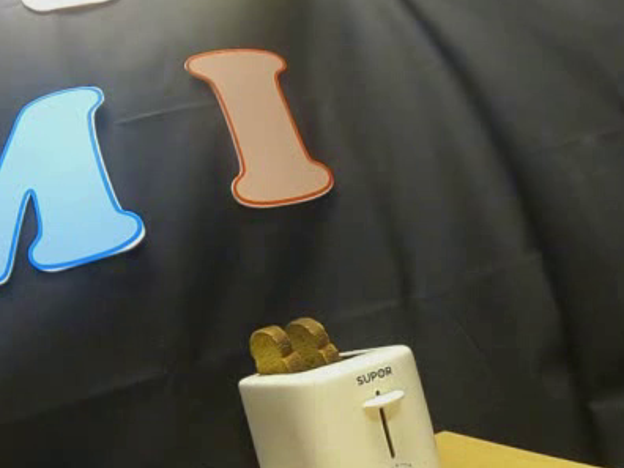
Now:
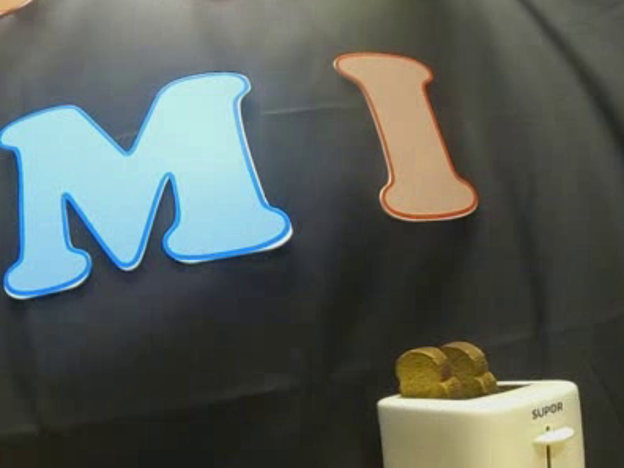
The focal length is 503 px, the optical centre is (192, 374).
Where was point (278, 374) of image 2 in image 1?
[145, 366]
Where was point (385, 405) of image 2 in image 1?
[245, 384]
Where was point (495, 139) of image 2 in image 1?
[352, 118]
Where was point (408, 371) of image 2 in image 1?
[259, 350]
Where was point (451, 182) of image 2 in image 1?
[304, 165]
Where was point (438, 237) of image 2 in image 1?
[295, 219]
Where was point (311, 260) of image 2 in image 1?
[168, 256]
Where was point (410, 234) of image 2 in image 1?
[265, 220]
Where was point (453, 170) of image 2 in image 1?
[306, 154]
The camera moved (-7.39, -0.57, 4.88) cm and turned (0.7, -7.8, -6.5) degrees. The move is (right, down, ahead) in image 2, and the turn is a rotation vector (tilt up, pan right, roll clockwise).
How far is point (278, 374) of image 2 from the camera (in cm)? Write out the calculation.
In image 1: (145, 366)
Lens distortion: small
Without the rotation = (145, 366) rotated by (-0.7, 7.8, 6.5) degrees = (214, 371)
Parallax in x = 214 − 278 = -64 px
Pixels from centre = 214 − 192 = 22 px
Depth = (focal length × move right − pixels from centre × move ahead) / parallax = (503 × (-7.39) − 22 × 4.88) / (-64) = (-3717.17 − 107.36) / (-64) = -3824.53 / (-64) = 59.8 cm
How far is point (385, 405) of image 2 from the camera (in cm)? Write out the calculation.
In image 1: (245, 384)
Lens distortion: too large to triangulate
Estimated depth ≈ 52.1 cm
